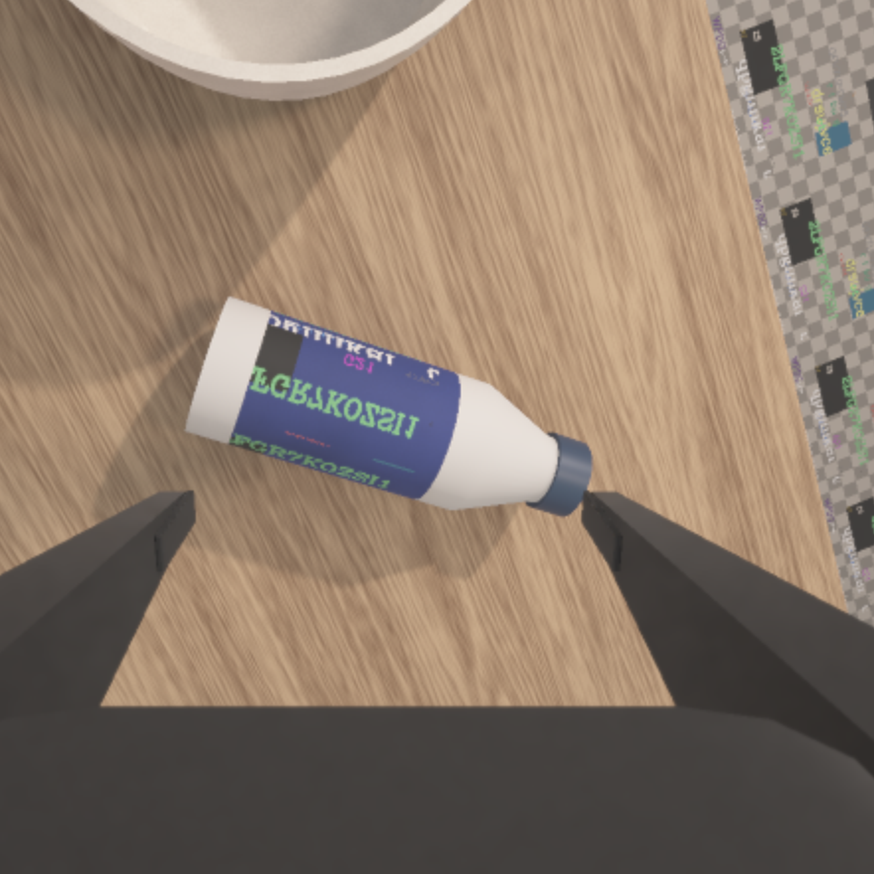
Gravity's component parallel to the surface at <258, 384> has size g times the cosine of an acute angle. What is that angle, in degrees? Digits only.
81
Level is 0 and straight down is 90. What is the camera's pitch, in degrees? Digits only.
70
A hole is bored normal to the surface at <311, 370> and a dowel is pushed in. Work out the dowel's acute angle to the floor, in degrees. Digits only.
58
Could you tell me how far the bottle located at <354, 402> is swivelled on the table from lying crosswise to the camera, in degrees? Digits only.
21
